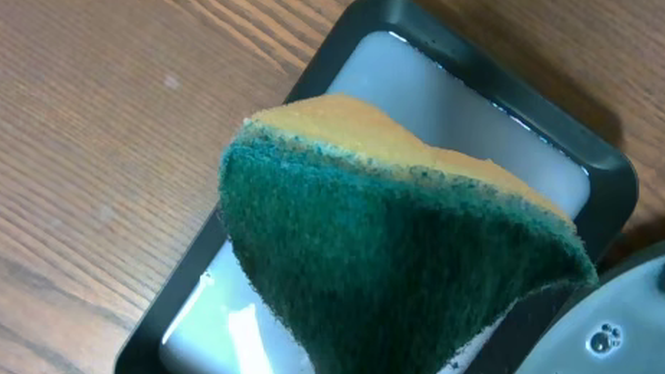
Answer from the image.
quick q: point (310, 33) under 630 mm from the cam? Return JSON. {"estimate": true}
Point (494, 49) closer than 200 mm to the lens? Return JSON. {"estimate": false}
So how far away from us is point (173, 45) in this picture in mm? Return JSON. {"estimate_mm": 296}
